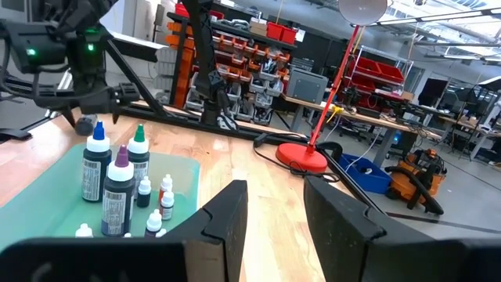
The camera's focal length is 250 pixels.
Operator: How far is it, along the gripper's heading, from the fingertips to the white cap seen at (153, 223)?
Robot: 16.0 cm
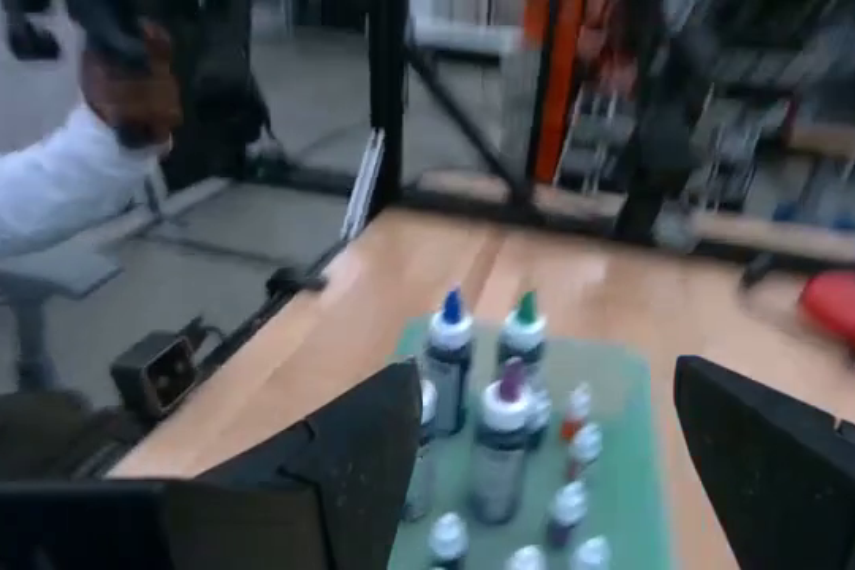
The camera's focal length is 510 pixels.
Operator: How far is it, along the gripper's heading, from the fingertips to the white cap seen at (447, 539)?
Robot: 11.3 cm
